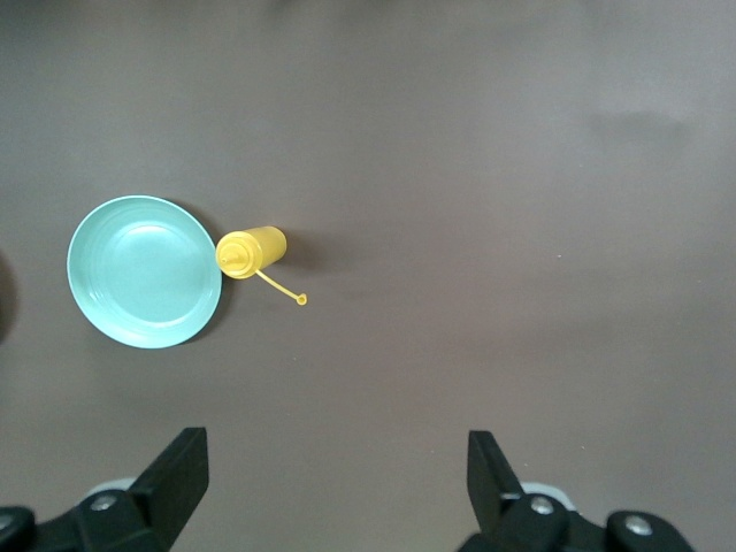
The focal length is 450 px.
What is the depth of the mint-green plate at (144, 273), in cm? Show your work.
True size ≈ 19.7 cm
Edges: (125, 197), (162, 347)
Apparent size = √((162 − 125)² + (347 − 197)²) = 154 px
Depth = focal length × true size ÷ apparent size = 450 × 19.7 ÷ 154 = 57.6 cm
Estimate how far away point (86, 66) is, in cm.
54.5
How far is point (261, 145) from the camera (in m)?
0.560
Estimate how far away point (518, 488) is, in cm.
11.5
